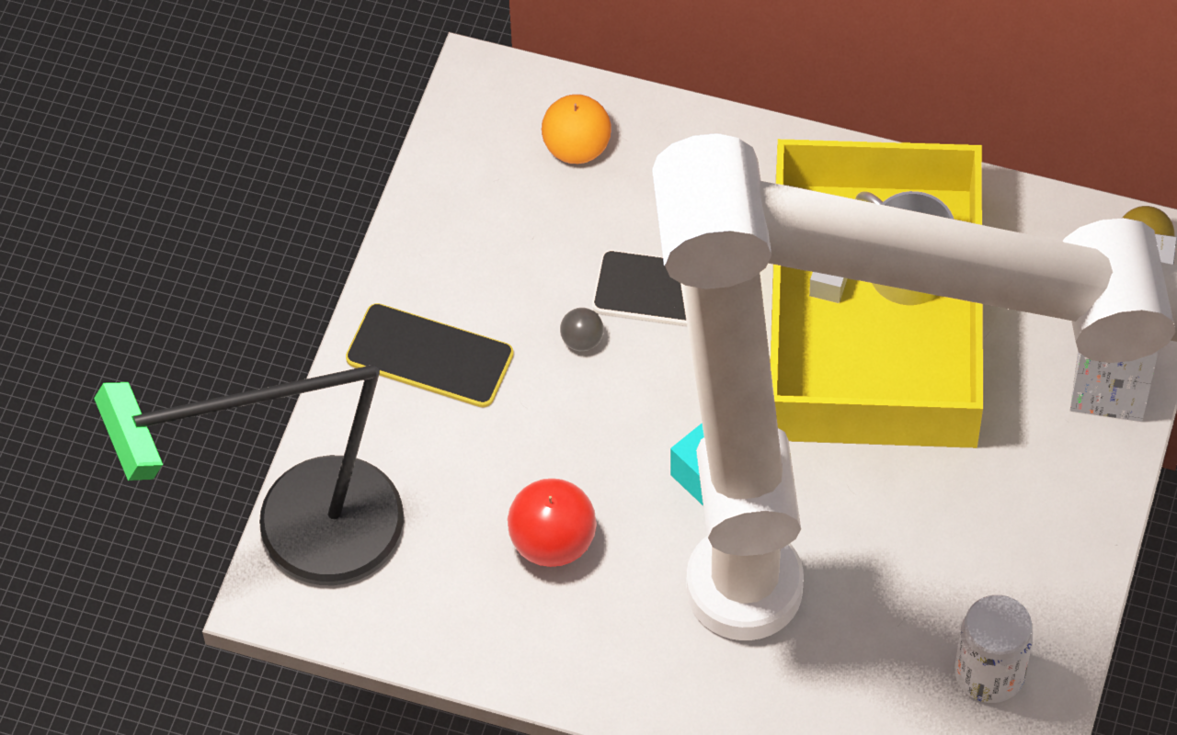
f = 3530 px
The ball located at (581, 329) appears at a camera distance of 11 ft.
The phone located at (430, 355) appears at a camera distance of 11 ft.
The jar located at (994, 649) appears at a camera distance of 10 ft.
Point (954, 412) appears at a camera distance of 11 ft.
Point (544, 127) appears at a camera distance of 12 ft.
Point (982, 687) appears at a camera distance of 11 ft.
